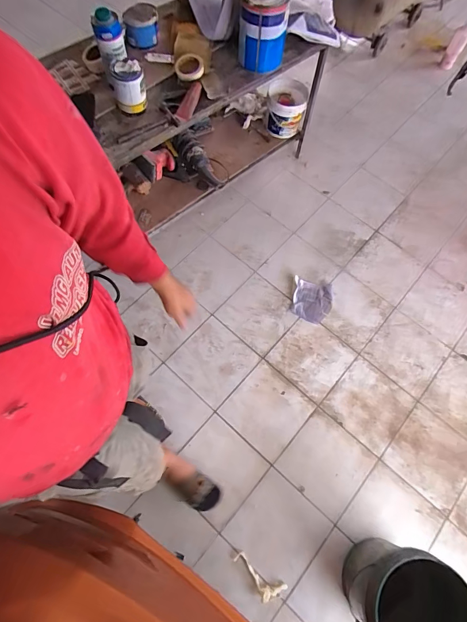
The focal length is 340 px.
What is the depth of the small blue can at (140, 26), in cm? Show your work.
Opposite edges: (140, 2), (140, 49)
Physical size ≈ 16.9 cm
Apparent size = 49 − 2 = 47 px
Depth = focal length × physical size ÷ apparent size = 340 × 16.9 ÷ 47 = 122.3 cm
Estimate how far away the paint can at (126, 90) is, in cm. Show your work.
Opposite edges: (125, 59), (133, 115)
Physical size ≈ 18.1 cm
Apparent size = √((133 − 125)² + (115 − 59)²) = 57 px
Depth = focal length × physical size ÷ apparent size = 340 × 18.1 ÷ 57 = 108.0 cm
